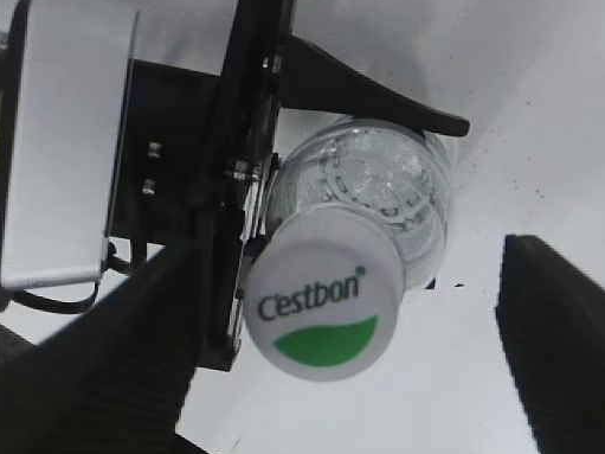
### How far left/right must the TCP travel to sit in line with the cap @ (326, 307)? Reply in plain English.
Roughly 5 mm left.

